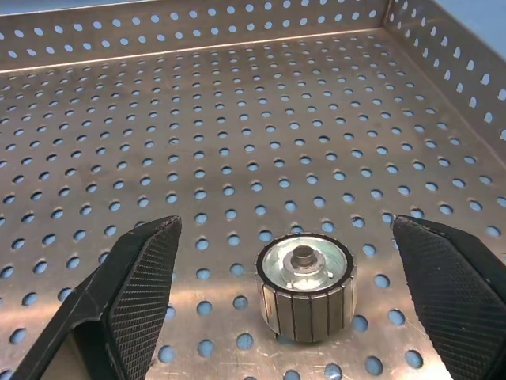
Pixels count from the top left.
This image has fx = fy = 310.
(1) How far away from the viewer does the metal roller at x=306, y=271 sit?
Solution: 133 millimetres
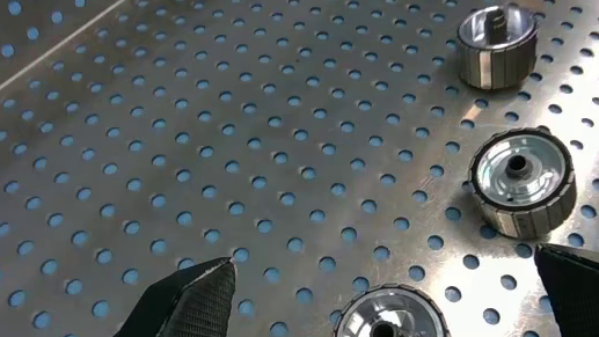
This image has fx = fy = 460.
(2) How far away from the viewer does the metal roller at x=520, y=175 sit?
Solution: 174 millimetres
